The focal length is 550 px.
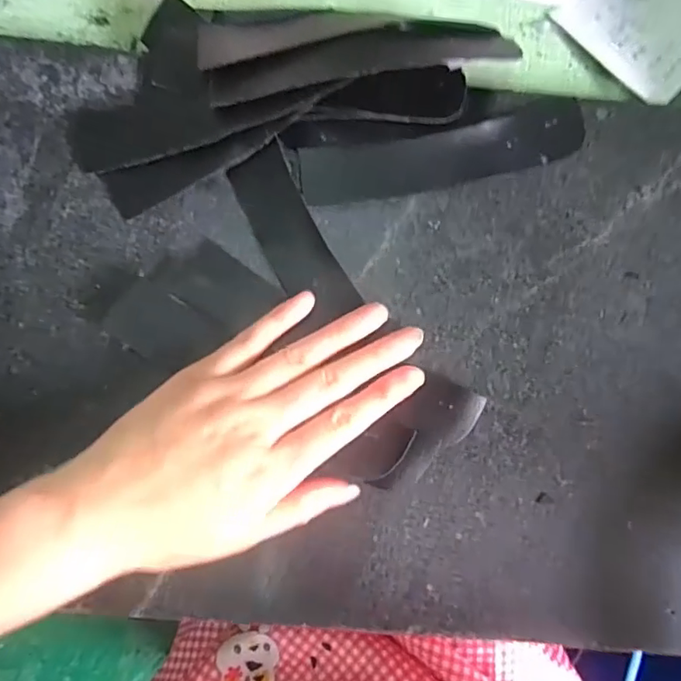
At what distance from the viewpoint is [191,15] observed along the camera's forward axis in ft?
0.999

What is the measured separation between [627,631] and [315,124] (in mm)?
313

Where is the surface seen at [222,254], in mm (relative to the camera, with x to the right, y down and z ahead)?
(-62, -46, 297)

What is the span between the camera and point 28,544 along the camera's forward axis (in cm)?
22.4

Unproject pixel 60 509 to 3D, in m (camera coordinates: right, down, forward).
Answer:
(-0.112, 0.068, 0.231)

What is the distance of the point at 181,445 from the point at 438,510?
0.134 meters

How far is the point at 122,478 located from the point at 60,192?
162 millimetres

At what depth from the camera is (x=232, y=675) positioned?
375mm

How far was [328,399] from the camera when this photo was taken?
0.269m

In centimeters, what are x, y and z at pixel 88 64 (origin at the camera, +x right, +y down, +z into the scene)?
(-14.0, -15.4, 30.9)

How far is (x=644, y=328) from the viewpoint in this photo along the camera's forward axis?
29.2 centimetres

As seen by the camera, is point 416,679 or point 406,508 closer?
point 406,508

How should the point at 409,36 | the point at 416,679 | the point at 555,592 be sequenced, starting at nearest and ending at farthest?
1. the point at 555,592
2. the point at 409,36
3. the point at 416,679

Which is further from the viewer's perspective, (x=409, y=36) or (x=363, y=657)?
(x=363, y=657)

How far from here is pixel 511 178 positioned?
301 mm

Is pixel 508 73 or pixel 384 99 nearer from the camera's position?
pixel 384 99

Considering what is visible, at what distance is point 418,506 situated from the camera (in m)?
0.286

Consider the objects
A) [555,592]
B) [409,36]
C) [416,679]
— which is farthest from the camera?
[416,679]

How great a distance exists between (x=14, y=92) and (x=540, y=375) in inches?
12.85

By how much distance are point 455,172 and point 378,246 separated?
6.0 cm

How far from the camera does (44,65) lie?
1.016 ft

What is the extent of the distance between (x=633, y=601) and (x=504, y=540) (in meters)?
0.073

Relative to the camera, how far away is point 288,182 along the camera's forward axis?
29.7cm
